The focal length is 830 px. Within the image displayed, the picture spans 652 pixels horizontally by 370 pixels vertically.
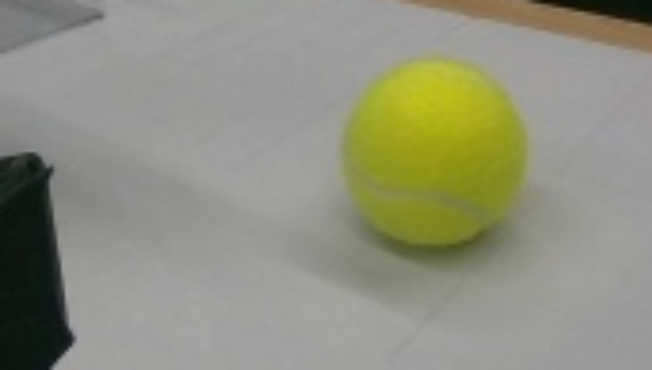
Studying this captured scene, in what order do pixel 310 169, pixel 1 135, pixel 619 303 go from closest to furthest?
pixel 619 303 < pixel 310 169 < pixel 1 135

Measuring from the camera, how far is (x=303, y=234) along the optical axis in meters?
0.314

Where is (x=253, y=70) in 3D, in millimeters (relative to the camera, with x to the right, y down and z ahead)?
(-38, -61, 448)

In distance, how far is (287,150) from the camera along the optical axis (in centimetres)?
37.1

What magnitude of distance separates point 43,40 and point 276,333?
0.302 metres

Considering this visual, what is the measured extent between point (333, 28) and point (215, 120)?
0.134 metres

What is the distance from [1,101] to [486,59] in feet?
0.827

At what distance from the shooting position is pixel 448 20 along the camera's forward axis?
0.506 m

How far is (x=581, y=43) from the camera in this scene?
18.40 inches

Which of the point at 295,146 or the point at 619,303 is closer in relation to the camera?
the point at 619,303

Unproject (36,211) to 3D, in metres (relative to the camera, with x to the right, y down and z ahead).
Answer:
(-0.029, 0.003, 0.087)

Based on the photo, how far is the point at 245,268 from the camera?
297 millimetres

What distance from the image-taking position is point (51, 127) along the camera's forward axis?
1.307 feet

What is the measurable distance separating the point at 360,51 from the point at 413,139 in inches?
8.28

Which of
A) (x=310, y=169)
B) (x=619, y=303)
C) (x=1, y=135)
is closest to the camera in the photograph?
(x=619, y=303)

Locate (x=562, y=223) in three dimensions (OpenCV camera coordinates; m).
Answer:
(0.091, 0.015, 0.313)

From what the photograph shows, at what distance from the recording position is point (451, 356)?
25.4 centimetres

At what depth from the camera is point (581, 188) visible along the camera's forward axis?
0.334 metres

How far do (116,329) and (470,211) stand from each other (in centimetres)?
12.1

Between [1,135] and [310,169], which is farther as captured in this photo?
[1,135]

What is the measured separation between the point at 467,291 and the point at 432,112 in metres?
0.062

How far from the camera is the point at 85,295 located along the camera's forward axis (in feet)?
0.945
